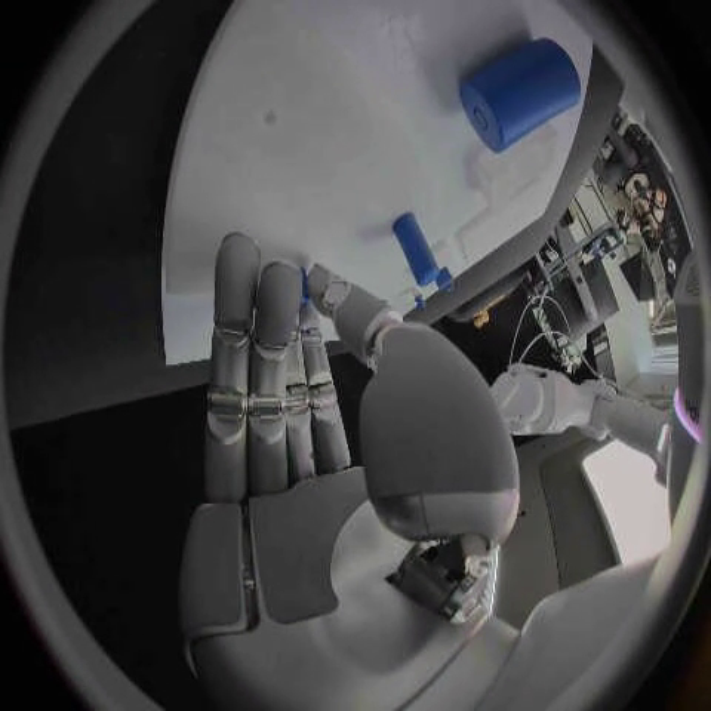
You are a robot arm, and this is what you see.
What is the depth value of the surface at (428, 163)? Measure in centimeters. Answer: roughly 8.8 cm
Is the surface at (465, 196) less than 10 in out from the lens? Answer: yes
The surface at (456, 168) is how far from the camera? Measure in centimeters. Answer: roughly 9.9 cm
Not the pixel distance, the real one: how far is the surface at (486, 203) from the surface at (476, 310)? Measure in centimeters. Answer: roughly 142.3 cm
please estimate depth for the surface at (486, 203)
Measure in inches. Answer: roughly 5.7 in
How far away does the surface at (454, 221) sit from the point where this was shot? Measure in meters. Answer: roughly 0.157 m
